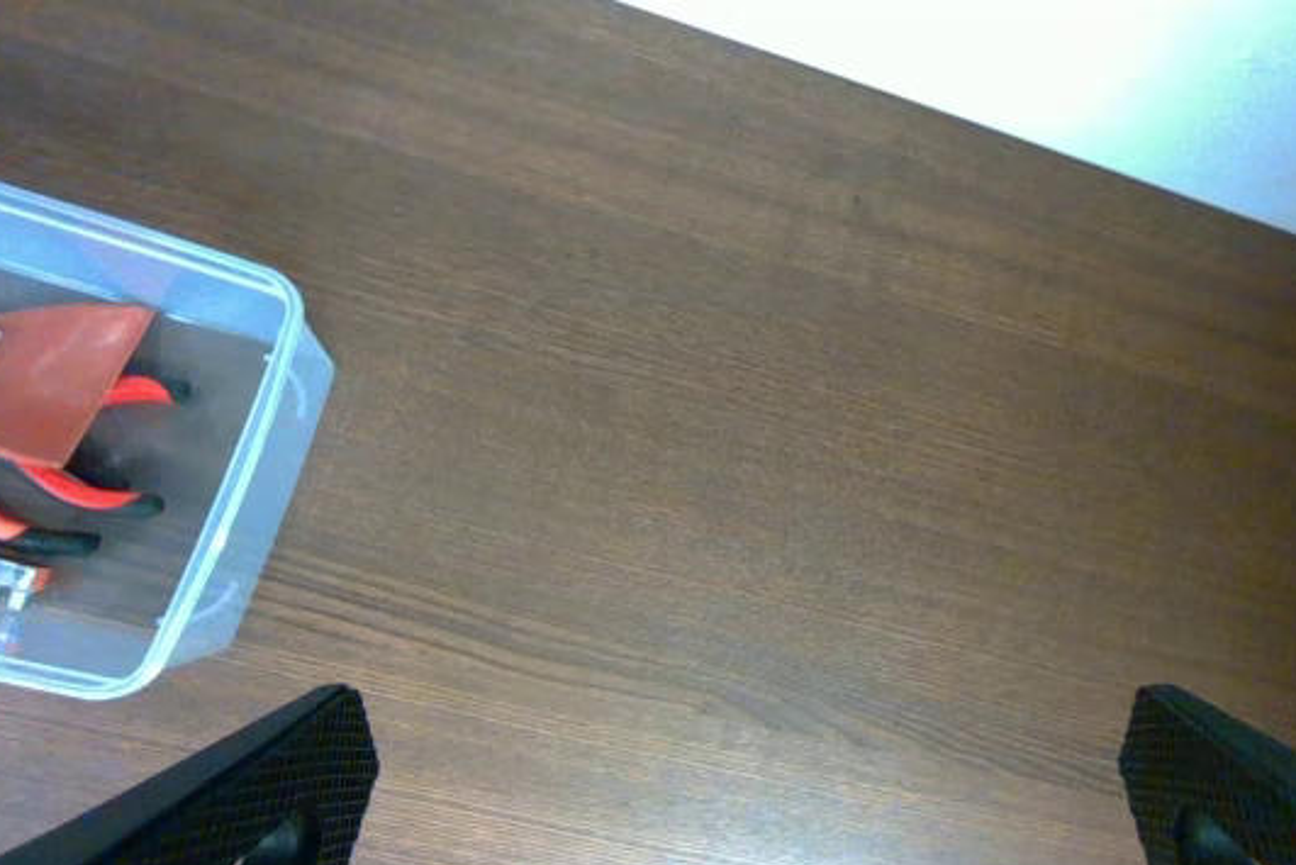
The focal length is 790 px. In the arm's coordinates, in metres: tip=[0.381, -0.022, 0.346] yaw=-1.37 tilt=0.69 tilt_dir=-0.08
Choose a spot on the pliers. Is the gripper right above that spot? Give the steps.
Pliers: pixel (103, 498)
Spot straight below the gripper: (595, 640)
Offset right in the picture ≈ -0.235 m
Offset up in the picture ≈ 0.065 m
Picture right, in the arm's axes = (cos(yaw), sin(yaw)) = (cos(-1.37), sin(-1.37)) = (0.199, -0.980)
Picture up, in the arm's axes = (-sin(yaw), cos(yaw)) = (0.980, 0.199)
Move = offset right * picture right + offset up * picture up = -0.235 * (0.199, -0.980) + 0.065 * (0.980, 0.199) = (0.017, 0.243) m
New position = tip + move = (0.381, -0.022) + (0.017, 0.243) = (0.398, 0.221) m
Length of the move = sqrt(0.017^2 + 0.243^2) = 0.244 m
Lined up (within 0.02 m)? 0.244 >= 0.02, so no
